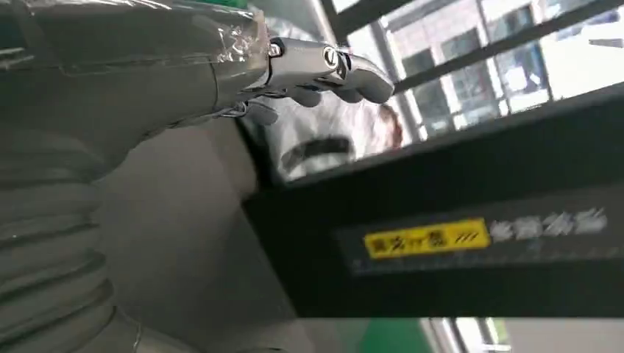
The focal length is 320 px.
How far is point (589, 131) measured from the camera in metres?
0.18

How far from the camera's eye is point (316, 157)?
0.38 m

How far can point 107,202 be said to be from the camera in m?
0.23

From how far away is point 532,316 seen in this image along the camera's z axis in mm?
241
